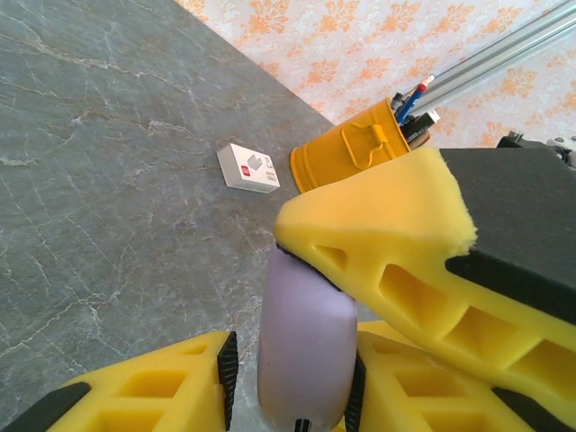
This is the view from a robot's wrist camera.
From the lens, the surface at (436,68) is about 0.603 metres away.
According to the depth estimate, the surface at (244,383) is 0.199 metres from the camera.
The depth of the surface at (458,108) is 0.622 metres.
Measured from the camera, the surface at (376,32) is 0.483 metres away.
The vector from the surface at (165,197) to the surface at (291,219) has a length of 0.153 metres.
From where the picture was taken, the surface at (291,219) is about 0.072 metres away.
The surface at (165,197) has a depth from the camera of 0.207 metres.
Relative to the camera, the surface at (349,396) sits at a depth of 0.076 metres.
